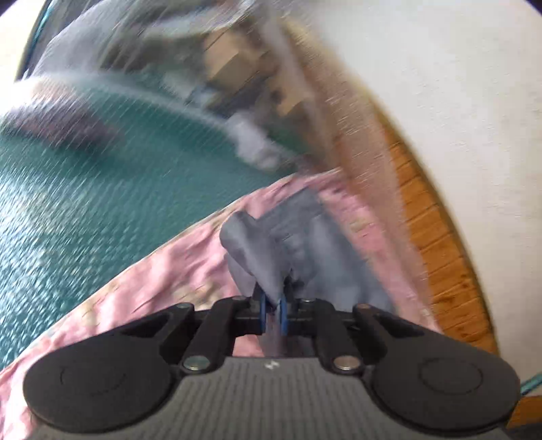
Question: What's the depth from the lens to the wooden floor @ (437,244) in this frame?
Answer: Estimated at 55.8 cm.

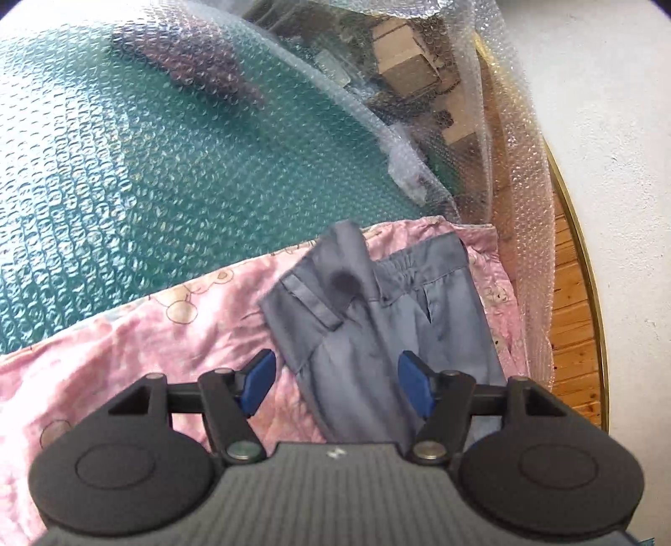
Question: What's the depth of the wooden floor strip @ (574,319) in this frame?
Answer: Estimated at 50.2 cm.

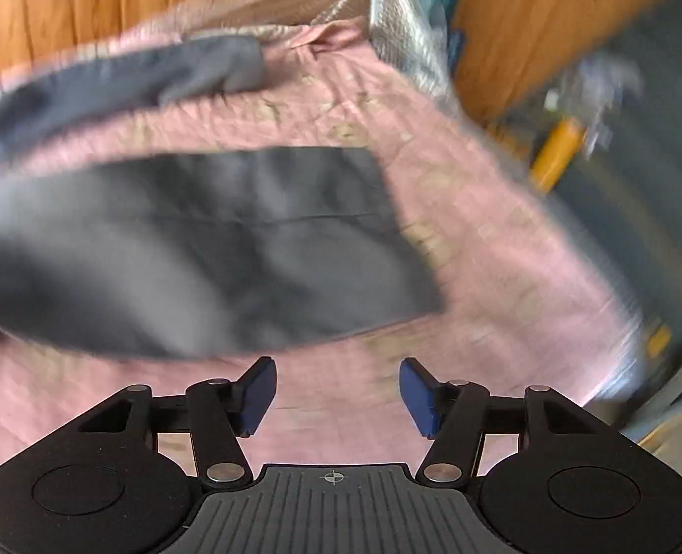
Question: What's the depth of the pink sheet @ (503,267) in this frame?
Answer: Estimated at 36.6 cm.

